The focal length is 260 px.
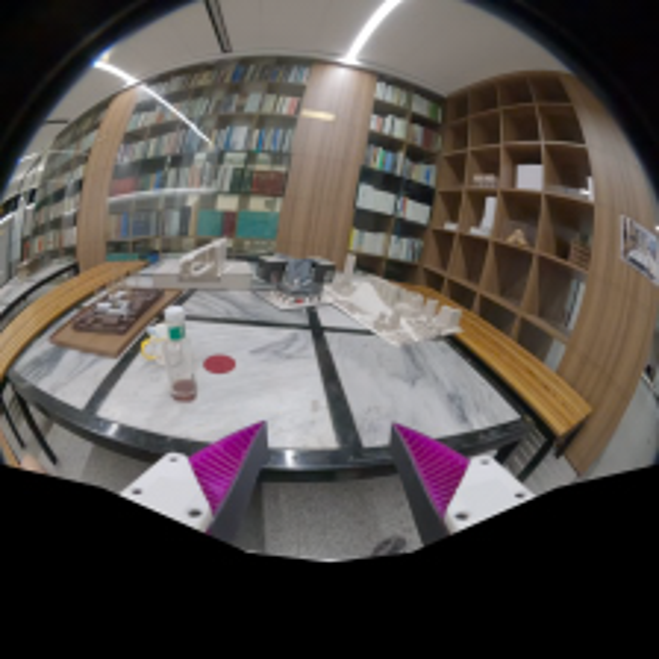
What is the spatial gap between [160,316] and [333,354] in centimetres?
67.6

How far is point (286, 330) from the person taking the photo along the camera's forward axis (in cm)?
89.7

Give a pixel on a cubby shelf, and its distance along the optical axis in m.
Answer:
[525, 207], 1.609 m

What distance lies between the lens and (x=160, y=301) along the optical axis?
920 millimetres

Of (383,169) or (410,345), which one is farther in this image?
(383,169)

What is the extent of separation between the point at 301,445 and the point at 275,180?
2584 millimetres

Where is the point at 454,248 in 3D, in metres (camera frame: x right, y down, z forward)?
(1.270, -0.817, 2.316)

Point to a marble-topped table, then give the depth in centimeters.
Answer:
[295, 378], 65.5 centimeters

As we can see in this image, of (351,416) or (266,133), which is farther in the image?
(266,133)

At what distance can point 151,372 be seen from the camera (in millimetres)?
539

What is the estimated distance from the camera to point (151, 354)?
59.3 centimetres

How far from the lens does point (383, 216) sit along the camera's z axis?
278.3cm

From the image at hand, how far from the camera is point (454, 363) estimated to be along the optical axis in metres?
0.869

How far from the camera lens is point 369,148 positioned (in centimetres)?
227.8

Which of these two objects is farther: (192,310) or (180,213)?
(180,213)

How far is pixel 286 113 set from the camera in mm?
1952

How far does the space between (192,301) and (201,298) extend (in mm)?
58

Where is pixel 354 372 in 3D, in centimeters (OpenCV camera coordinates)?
(7.0, 12.3, 72.1)

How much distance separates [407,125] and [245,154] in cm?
185.7
